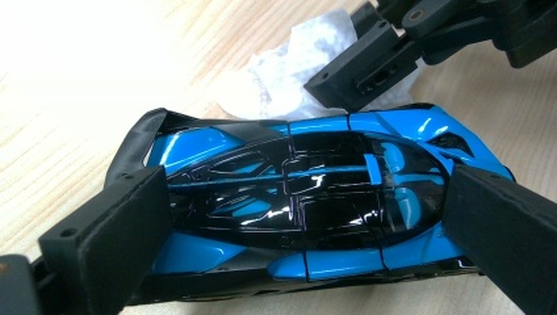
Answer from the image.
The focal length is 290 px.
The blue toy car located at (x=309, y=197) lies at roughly 10cm from the camera.
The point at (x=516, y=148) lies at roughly 14cm from the camera.
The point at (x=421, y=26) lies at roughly 9cm from the camera.
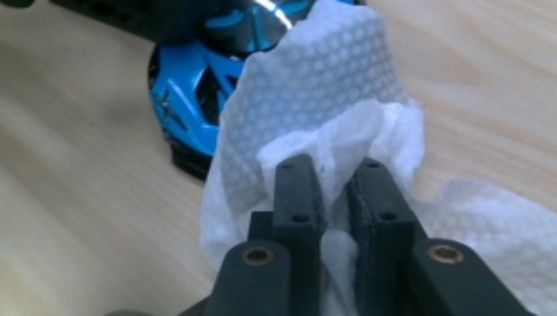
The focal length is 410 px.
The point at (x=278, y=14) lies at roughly 12cm from the camera.
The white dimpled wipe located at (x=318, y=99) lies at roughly 10cm from the camera.
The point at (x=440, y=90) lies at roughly 13cm from the camera.
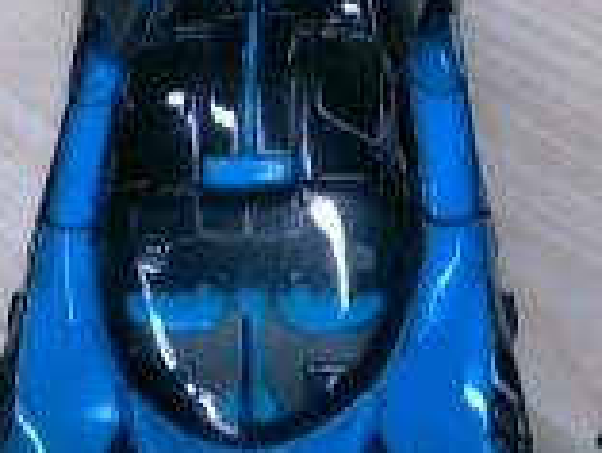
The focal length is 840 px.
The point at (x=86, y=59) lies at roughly 13cm from the camera.
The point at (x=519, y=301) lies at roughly 14cm from the camera.
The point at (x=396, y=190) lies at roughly 12cm from the camera.
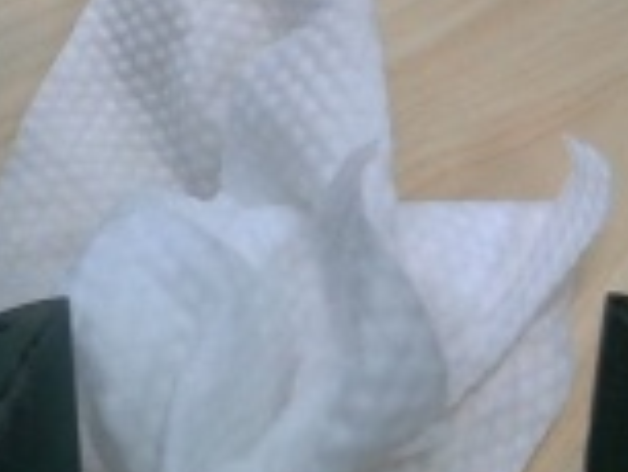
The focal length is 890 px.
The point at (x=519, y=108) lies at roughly 19cm from the camera.
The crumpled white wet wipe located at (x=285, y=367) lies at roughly 9cm from the camera.
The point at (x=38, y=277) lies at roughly 13cm from the camera.
